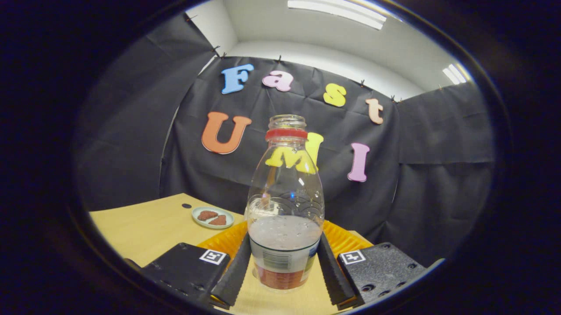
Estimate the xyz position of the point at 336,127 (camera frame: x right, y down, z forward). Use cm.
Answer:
(37.3, -29.4, 95.4)

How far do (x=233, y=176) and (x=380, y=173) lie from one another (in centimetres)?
104.4

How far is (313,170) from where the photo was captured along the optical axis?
0.099 meters

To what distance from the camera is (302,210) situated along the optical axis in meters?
0.089

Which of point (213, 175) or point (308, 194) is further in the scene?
point (213, 175)

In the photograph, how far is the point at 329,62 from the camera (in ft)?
3.369

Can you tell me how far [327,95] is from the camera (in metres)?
0.975

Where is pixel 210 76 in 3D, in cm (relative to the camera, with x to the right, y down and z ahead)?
(-63.0, -83.8, 87.9)

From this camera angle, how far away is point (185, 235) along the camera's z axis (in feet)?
1.196

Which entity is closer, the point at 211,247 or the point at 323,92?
the point at 211,247

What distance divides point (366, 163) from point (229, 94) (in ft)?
3.830

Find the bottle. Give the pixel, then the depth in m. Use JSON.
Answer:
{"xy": [285, 205], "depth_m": 0.088}

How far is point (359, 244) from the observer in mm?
80

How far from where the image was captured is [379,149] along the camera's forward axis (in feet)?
3.093

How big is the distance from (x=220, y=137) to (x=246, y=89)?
471 millimetres

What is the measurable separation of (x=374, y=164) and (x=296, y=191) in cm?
108.0

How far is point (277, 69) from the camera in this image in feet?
3.171

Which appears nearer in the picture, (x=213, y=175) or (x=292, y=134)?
(x=292, y=134)
